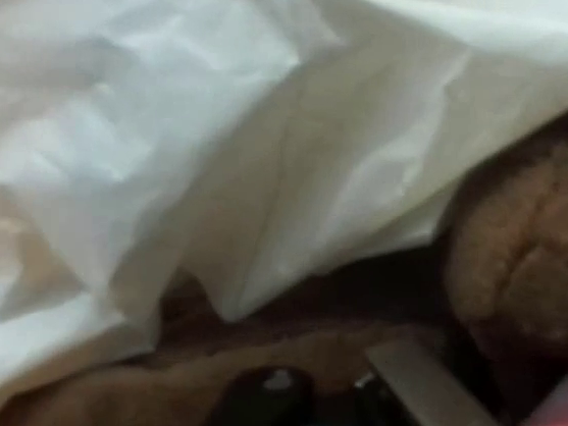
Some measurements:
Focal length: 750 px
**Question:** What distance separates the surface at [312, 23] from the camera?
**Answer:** 12.0 centimeters.

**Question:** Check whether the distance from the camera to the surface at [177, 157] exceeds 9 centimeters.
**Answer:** Yes.

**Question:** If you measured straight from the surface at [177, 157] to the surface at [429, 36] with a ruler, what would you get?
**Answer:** 4.5 centimeters.

